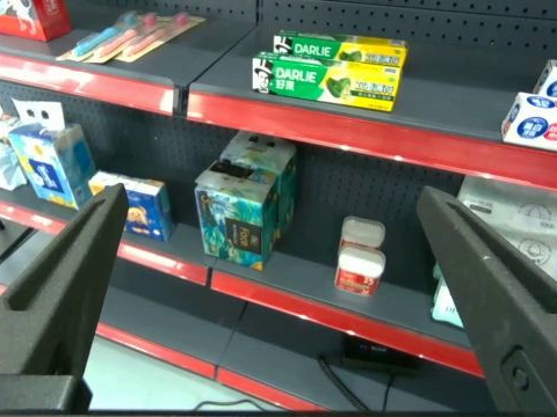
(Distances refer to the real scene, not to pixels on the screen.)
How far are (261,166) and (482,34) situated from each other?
411mm

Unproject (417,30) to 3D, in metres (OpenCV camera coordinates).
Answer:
(0.227, -0.293, 0.650)

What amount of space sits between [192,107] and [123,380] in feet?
2.79

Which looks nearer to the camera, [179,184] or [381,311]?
[381,311]

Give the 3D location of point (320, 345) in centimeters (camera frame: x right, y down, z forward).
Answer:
(11.2, 36.7, 102.5)

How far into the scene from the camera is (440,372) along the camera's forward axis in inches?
38.97

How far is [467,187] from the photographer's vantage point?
764 mm

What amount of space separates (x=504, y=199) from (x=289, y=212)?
40.6 centimetres

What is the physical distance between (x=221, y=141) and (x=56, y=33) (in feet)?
1.26

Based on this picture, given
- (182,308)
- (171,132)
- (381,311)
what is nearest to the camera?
(381,311)

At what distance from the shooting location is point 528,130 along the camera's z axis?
42.7 cm

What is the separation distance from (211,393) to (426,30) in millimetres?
962

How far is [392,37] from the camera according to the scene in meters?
0.67

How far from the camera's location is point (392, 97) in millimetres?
470

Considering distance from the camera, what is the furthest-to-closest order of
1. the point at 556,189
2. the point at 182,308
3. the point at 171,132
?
1. the point at 182,308
2. the point at 171,132
3. the point at 556,189

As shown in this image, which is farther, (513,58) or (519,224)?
(519,224)

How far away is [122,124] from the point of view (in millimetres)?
929

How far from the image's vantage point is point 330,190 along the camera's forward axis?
2.800ft

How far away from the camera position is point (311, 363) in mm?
990

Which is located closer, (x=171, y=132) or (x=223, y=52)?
(x=223, y=52)

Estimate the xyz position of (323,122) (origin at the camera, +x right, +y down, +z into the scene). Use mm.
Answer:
(54, -107, 480)

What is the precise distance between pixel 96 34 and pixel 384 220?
0.66 m

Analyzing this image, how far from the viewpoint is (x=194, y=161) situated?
94.7 centimetres
